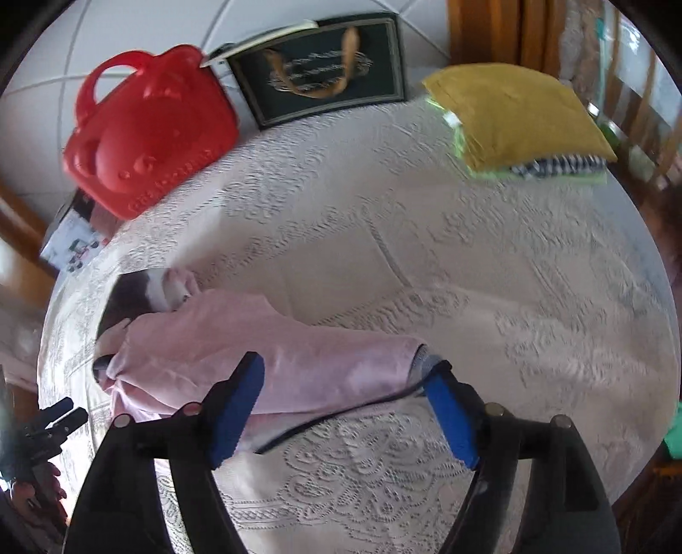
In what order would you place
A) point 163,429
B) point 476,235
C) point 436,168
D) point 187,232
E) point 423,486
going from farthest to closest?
1. point 187,232
2. point 436,168
3. point 476,235
4. point 423,486
5. point 163,429

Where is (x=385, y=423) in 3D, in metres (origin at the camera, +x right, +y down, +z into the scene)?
(0.036, 0.110, 0.193)

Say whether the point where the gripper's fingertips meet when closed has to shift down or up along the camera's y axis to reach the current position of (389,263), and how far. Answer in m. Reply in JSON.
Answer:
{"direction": "up", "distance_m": 0.062}

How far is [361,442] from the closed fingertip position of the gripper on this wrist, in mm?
109

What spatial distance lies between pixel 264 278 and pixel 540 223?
324 mm

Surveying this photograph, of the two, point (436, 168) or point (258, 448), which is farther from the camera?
point (436, 168)

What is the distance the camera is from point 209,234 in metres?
0.327

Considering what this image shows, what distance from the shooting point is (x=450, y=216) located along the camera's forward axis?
0.261 meters

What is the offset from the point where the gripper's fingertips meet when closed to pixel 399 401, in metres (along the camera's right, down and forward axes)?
(0.047, 0.056, 0.070)

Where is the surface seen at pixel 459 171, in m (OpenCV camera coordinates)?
(0.150, -0.150, 0.287)

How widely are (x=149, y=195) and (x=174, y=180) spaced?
2.23 inches

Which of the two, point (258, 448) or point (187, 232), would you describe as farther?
point (187, 232)

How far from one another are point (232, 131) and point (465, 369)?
482mm

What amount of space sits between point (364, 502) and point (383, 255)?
0.232 metres

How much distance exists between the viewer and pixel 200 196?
374 mm

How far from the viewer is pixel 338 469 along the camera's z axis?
0.183m

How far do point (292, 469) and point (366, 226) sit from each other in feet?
0.830

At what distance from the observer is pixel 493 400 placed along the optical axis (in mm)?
180

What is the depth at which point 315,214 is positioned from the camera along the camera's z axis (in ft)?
0.983

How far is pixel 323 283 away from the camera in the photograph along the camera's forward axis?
0.850 feet

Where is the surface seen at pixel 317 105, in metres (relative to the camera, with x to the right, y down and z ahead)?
(-0.041, -0.323, 0.380)

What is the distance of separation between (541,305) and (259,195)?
36.6 cm

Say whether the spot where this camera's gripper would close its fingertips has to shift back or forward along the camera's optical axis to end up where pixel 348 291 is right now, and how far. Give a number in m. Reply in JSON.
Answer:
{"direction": "forward", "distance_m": 0.121}

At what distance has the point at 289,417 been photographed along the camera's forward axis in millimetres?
183

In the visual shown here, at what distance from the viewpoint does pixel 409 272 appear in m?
0.245

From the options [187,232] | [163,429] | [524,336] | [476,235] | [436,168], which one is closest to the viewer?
[163,429]

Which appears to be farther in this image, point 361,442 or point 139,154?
point 139,154
